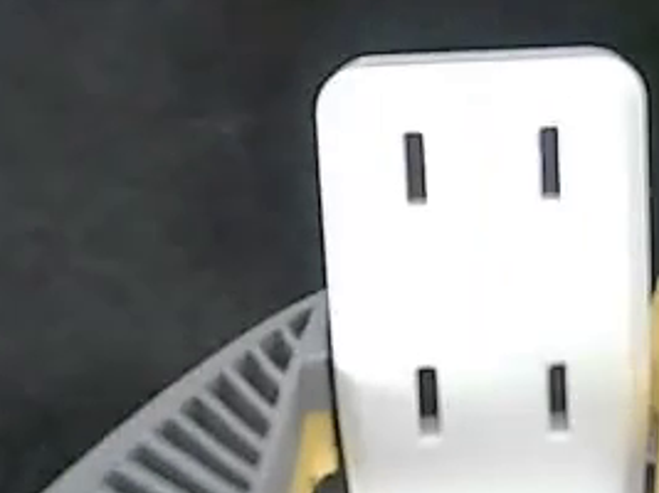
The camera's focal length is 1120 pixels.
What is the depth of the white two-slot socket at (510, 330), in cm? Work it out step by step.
Actual size ≈ 3.1 cm
Edge pixels: (331, 336), (646, 326)
Apparent size = √((646 − 331)² + (336 − 326)²) = 315 px
Distance = focal length × actual size ÷ apparent size = 1120 × 3.1 ÷ 315 = 11.0 cm
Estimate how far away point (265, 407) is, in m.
0.106
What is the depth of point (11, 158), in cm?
13.0
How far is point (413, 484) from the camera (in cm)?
11.4
